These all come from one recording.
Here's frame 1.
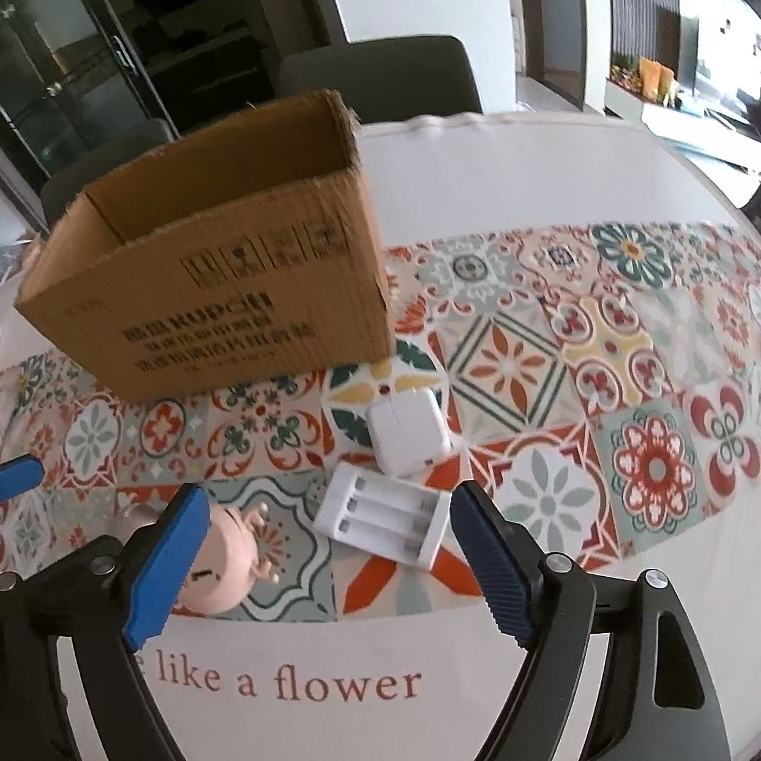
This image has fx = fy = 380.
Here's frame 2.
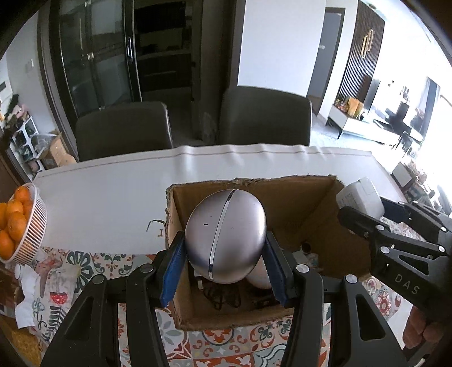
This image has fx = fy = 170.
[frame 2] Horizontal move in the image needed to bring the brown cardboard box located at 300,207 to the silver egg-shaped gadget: left.
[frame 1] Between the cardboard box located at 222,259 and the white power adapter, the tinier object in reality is the white power adapter.
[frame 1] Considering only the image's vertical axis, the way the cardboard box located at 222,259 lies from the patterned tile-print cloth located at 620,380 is up.
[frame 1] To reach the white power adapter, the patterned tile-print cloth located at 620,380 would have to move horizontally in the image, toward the left.
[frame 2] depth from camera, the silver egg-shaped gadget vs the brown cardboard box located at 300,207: closer
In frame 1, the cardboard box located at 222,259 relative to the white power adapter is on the left.
